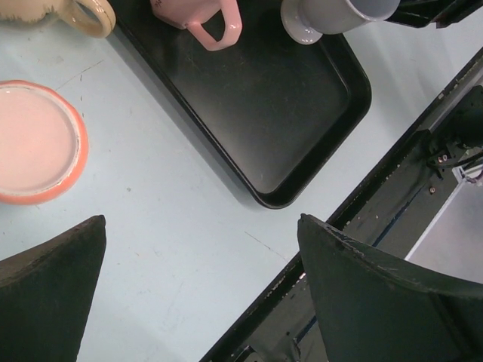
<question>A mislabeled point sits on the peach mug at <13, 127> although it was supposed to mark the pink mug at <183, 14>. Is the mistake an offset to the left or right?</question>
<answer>Left</answer>
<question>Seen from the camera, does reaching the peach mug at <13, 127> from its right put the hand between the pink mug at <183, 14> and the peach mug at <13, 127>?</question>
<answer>Yes</answer>
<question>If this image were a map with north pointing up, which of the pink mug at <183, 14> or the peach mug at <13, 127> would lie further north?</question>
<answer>The pink mug</answer>
